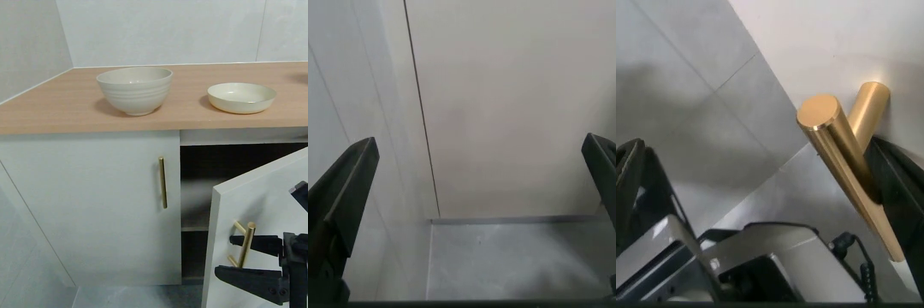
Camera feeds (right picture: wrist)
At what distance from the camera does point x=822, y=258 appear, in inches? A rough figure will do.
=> 21 in
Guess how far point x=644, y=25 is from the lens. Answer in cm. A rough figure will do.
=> 49 cm
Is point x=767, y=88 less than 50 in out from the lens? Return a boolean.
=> True
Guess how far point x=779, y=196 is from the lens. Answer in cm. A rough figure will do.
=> 91 cm
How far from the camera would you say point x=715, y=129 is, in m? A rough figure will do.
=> 0.72 m
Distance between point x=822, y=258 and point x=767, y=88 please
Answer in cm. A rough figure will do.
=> 41 cm
